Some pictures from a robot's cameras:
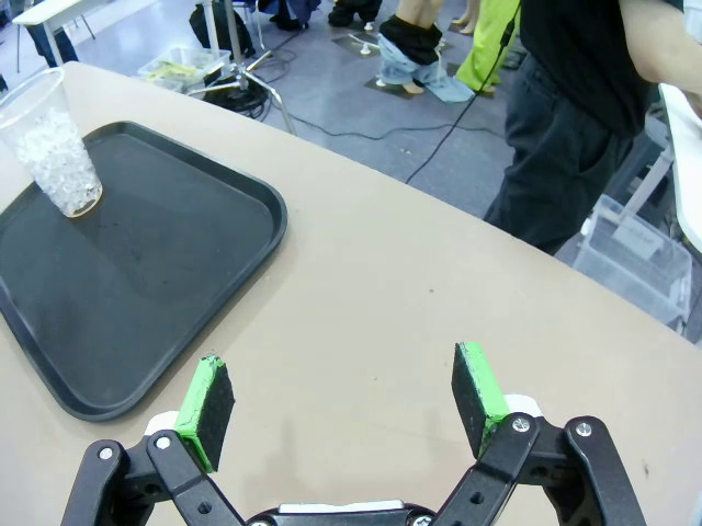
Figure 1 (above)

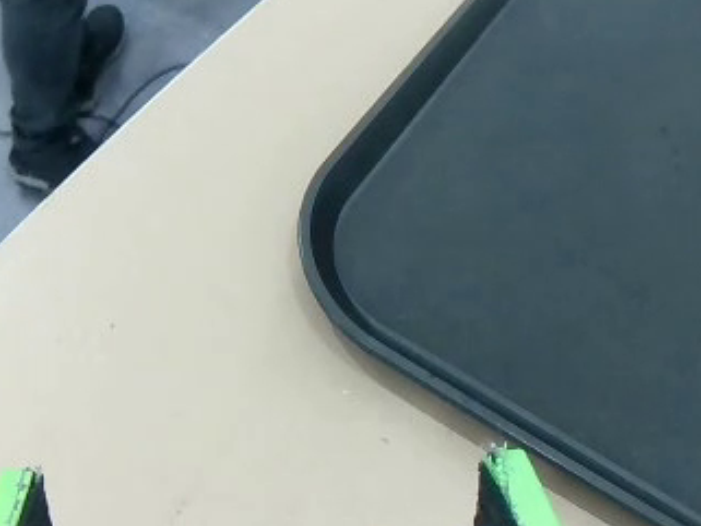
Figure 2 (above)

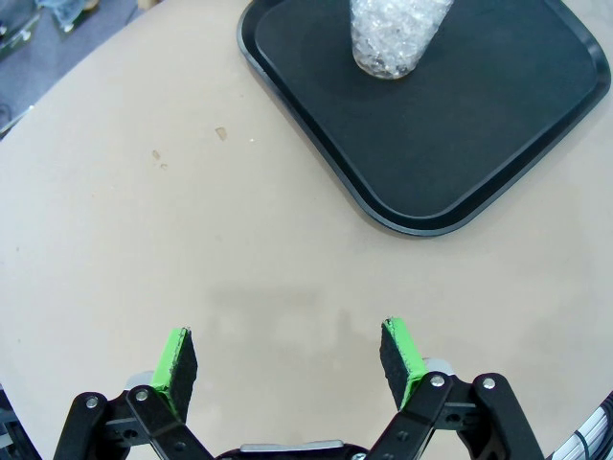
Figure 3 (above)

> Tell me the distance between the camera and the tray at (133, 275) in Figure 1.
Maybe 31.4 cm.
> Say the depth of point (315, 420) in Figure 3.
Somewhere near 23.4 cm.
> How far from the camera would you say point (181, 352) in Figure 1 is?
Estimated at 26.8 cm.
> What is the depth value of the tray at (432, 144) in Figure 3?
Roughly 24.5 cm.
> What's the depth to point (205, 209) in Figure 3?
Estimated at 26.0 cm.
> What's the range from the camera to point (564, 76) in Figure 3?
It's 23.9 cm away.
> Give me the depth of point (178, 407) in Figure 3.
About 10.1 cm.
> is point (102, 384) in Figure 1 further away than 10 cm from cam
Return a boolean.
True
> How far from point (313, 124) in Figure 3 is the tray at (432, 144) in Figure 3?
That's roughly 9.2 cm.
